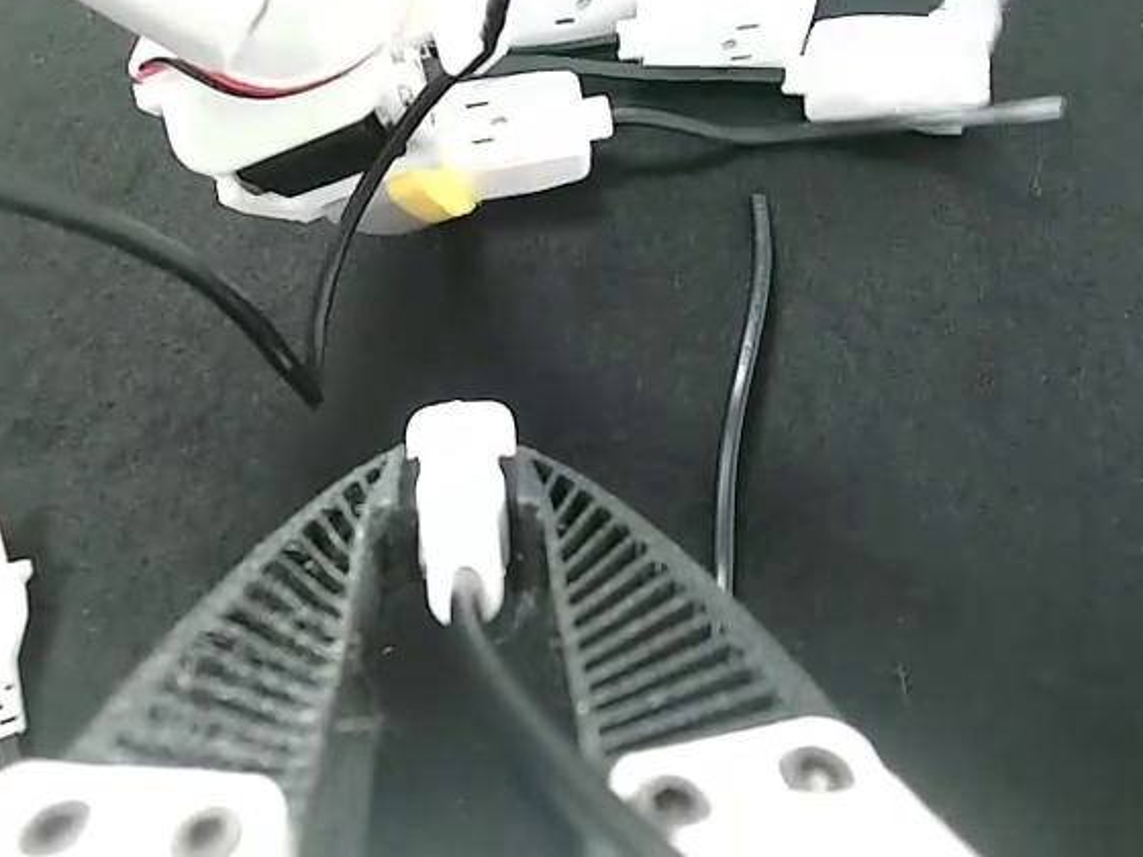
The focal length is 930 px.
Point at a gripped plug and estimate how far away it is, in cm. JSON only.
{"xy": [460, 505], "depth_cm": 12.5}
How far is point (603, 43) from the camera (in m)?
0.29
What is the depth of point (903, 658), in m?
0.22
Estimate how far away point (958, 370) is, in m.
0.25
